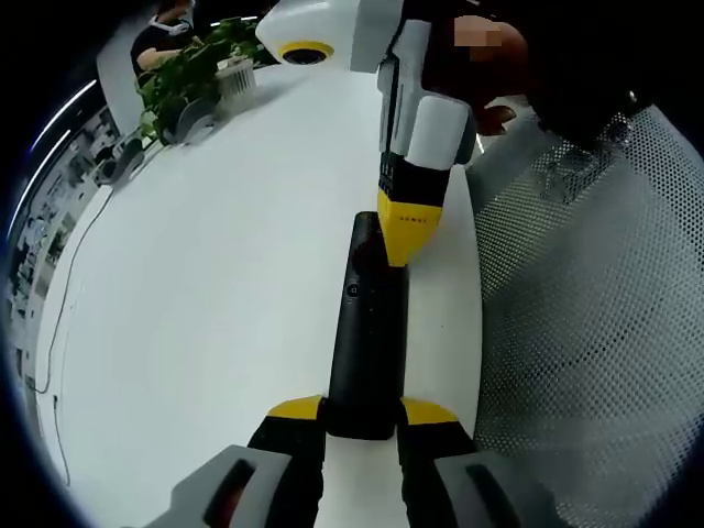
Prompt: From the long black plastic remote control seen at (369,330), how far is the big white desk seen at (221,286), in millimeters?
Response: Around 120 mm, point to point.

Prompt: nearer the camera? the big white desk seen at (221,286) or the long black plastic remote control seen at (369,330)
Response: Looks like the long black plastic remote control.

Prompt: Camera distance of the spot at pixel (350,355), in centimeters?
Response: Depth: 12.5 cm.

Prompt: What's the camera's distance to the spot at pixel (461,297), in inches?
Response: Approximately 6.0 in.

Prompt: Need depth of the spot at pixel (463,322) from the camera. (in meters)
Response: Roughly 0.144 m.

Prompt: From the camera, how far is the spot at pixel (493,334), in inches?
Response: Its depth is about 5.4 in.

